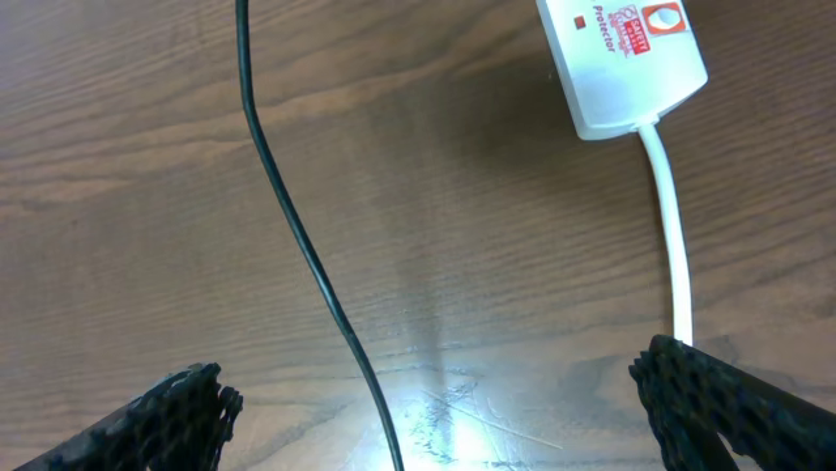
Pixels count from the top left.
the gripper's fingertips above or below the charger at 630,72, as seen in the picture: Below.
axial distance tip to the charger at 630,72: 16 cm.
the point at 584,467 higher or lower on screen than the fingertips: Lower.
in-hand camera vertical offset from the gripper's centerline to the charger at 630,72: Up: 6 cm.
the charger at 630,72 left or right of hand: Right.
